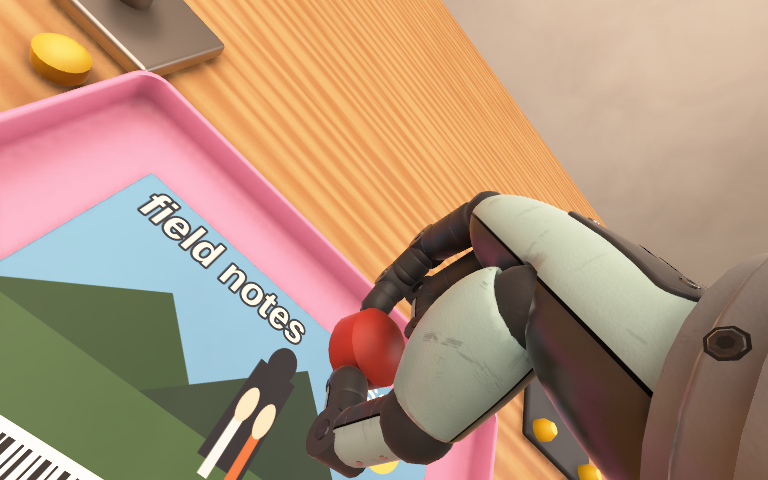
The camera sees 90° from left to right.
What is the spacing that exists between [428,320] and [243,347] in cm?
18.1

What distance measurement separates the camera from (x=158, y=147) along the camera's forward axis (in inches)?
9.92

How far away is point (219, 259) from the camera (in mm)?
245

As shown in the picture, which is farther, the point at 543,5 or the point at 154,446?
the point at 543,5

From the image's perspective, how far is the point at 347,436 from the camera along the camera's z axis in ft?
0.322

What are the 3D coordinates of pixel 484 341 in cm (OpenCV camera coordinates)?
(1.9, 2.0, 7.4)

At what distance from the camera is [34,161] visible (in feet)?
0.657

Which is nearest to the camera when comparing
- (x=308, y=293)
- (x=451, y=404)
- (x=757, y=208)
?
(x=451, y=404)

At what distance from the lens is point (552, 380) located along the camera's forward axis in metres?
0.063

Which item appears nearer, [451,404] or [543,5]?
[451,404]

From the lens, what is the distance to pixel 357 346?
0.419 feet

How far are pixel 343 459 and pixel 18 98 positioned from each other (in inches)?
10.24

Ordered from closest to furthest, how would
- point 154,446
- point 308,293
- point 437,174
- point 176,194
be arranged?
point 154,446, point 176,194, point 308,293, point 437,174

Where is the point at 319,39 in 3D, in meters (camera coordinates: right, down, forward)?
(-0.078, -0.241, 0.462)

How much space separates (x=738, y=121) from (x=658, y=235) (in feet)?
2.253

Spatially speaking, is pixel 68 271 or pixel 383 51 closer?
pixel 68 271

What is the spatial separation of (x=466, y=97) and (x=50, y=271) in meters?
0.718

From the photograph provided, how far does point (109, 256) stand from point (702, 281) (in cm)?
295.4

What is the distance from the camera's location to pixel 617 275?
0.063m

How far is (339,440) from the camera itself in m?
0.100

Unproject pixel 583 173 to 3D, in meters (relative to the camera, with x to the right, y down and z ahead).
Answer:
(1.122, -0.374, 2.160)

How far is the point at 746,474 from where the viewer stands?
0.103 ft

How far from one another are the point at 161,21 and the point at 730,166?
2.501m
